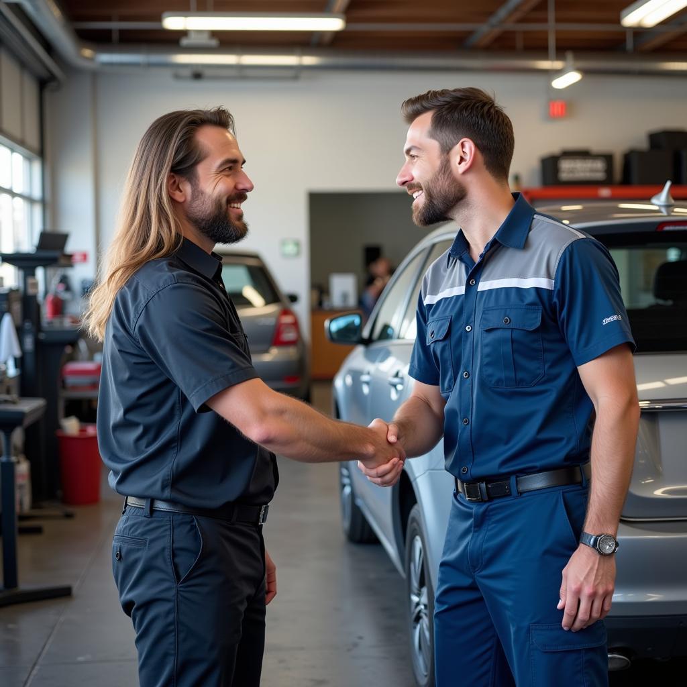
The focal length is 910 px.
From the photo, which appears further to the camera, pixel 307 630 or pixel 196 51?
pixel 196 51

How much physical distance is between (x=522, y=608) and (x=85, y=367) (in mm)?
6258

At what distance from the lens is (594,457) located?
1.82 meters

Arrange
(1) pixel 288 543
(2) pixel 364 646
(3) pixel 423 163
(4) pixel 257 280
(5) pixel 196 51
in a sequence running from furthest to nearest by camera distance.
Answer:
(5) pixel 196 51 → (4) pixel 257 280 → (1) pixel 288 543 → (2) pixel 364 646 → (3) pixel 423 163

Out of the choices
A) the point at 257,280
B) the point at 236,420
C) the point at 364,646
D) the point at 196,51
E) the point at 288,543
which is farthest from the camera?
the point at 196,51

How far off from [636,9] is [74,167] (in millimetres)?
7591

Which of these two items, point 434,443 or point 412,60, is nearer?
point 434,443

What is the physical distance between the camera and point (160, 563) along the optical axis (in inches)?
74.6

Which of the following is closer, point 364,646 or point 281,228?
point 364,646

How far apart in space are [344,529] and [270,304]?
380cm

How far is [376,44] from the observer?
13.2 meters

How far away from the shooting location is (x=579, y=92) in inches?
536

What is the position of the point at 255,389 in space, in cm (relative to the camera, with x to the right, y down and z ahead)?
(-18, 9, 184)

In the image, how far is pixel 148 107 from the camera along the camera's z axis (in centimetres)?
1284

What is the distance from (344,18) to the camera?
9.52m

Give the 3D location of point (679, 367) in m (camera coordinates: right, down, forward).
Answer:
(0.93, 0.07, 2.50)

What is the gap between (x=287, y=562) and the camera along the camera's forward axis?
4.98 meters

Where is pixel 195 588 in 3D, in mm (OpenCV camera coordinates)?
(-308, 511, 1894)

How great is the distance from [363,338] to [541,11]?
8.94 metres

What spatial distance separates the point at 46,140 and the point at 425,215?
11.2 meters

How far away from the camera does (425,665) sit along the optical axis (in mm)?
3127

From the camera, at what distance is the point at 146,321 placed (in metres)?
1.85

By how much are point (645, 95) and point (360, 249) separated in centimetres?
638
